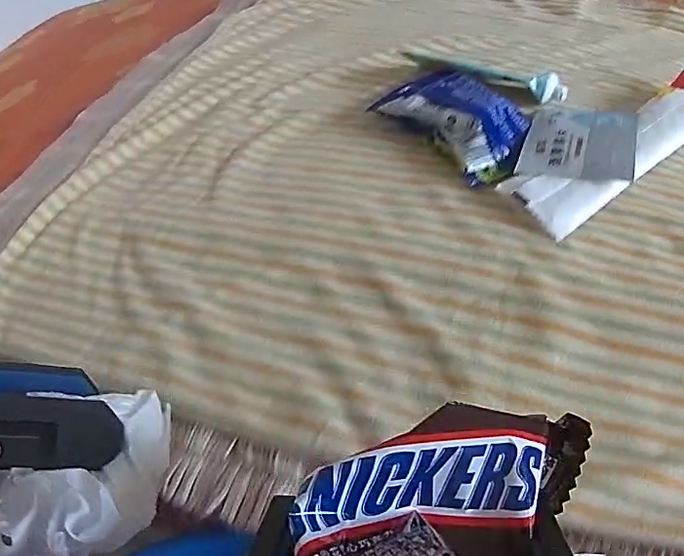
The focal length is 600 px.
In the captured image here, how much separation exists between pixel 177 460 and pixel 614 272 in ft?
0.639

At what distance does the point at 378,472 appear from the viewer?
0.342 ft

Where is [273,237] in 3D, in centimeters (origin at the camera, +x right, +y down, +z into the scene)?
(-3.3, -2.0, 28.6)

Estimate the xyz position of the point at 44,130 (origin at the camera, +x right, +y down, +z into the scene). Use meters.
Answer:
(-0.270, -0.140, 0.488)

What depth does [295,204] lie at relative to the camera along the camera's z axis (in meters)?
0.303

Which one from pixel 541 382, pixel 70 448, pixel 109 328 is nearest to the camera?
pixel 70 448

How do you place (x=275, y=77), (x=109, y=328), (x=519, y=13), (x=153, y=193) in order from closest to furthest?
(x=109, y=328) < (x=153, y=193) < (x=275, y=77) < (x=519, y=13)

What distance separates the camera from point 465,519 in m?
0.099

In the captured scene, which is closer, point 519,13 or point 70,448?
point 70,448

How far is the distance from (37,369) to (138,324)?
0.104m

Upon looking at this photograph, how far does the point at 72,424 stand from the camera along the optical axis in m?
0.138

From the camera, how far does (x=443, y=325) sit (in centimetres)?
23.4

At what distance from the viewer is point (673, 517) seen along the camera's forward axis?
0.528 ft

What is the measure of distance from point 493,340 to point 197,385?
0.386ft

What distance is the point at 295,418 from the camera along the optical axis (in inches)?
8.42

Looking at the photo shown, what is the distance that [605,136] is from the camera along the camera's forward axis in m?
0.287

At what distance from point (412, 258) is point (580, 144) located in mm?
112

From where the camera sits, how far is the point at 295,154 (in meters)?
0.340

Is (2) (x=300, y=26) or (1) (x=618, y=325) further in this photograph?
(2) (x=300, y=26)

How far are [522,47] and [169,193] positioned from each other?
0.882 feet

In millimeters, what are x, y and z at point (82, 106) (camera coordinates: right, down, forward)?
(-239, -162, 502)

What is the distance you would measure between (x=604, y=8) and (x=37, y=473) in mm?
532

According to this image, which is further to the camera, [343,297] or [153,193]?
[153,193]
